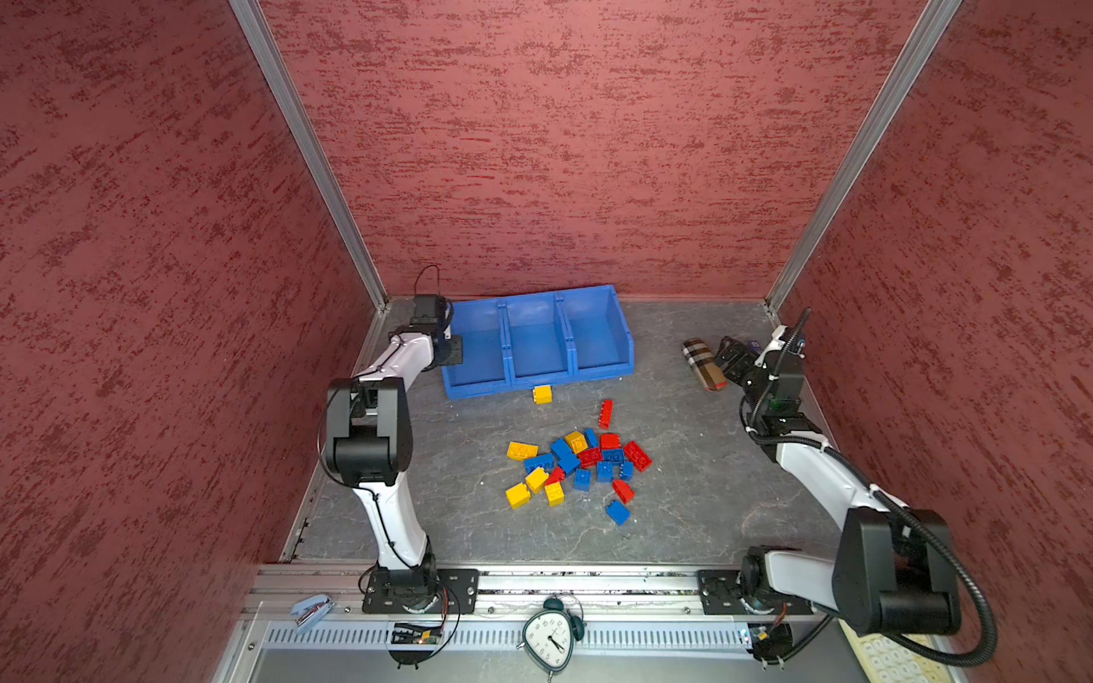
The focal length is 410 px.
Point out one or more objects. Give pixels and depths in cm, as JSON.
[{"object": "red lego brick long", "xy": [633, 451], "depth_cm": 92.1}, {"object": "yellow lego brick centre pile", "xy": [576, 440], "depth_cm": 92.1}, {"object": "yellow lego brick", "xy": [518, 496], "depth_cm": 85.2}, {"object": "yellow lego brick", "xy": [520, 451], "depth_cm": 92.5}, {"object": "red lego brick", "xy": [622, 489], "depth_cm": 86.4}, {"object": "blue lego brick", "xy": [616, 510], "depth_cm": 86.1}]
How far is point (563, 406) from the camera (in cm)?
101.7
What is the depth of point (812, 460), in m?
0.556
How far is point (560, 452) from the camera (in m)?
0.909
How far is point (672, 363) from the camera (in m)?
1.095
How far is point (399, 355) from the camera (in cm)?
63.1
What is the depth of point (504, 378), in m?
0.980
